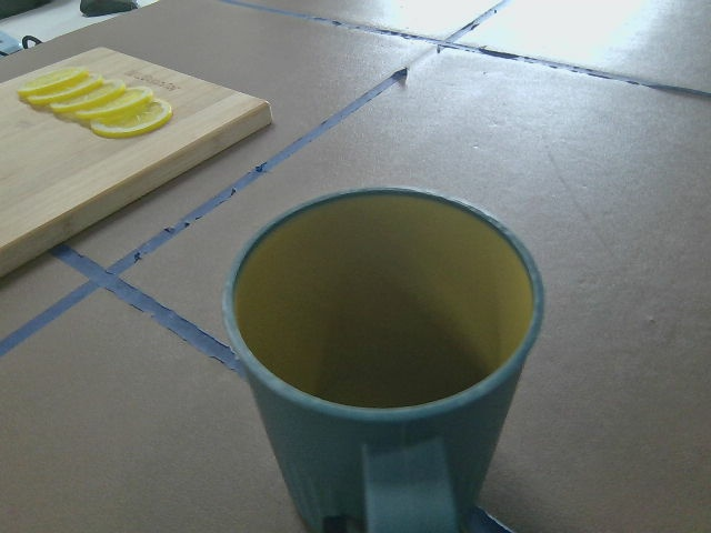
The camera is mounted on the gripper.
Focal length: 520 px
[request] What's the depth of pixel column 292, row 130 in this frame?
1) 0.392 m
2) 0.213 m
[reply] 1
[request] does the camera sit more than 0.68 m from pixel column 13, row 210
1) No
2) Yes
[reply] 1
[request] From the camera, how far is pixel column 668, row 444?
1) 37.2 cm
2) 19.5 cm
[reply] 2
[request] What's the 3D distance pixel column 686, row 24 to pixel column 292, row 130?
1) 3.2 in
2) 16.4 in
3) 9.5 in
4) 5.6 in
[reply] 2
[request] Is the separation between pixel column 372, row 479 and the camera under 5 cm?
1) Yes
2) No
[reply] 2
